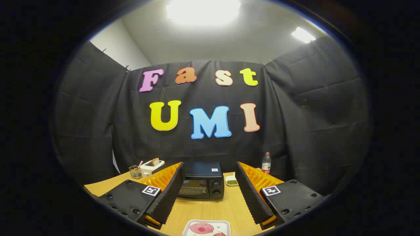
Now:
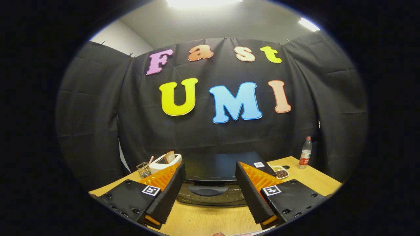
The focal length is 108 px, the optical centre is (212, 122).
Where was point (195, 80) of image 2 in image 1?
[179, 102]
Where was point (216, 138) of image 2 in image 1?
[192, 151]
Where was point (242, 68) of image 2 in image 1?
[219, 92]
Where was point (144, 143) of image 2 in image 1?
[135, 151]
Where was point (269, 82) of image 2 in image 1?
[241, 105]
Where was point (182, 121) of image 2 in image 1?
[167, 135]
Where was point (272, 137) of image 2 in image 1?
[240, 151]
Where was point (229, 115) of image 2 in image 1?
[204, 133]
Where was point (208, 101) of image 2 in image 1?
[188, 120]
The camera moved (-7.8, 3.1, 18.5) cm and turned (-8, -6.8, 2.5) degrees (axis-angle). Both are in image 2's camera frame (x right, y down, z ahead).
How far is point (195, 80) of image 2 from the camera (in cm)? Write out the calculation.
In image 1: (179, 102)
Lens distortion: too large to triangulate
Estimated depth ≈ 76.8 cm
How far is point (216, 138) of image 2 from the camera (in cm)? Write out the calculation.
In image 1: (192, 151)
Lens distortion: too large to triangulate
Estimated depth ≈ 71.8 cm
